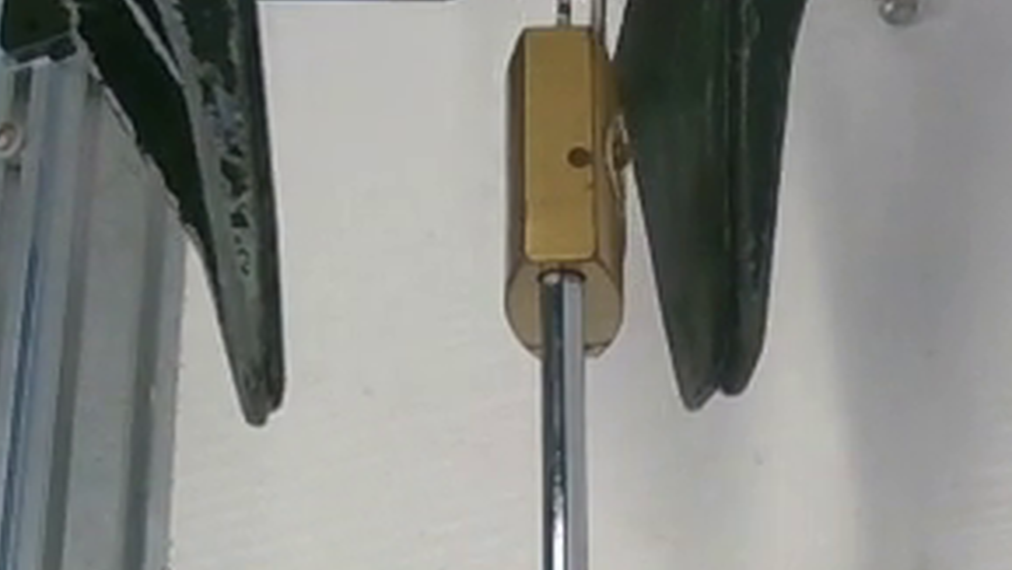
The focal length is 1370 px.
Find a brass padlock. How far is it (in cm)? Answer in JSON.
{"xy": [569, 134], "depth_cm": 14.2}
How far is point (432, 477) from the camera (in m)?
0.349
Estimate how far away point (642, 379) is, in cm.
33.4
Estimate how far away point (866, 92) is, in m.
0.334
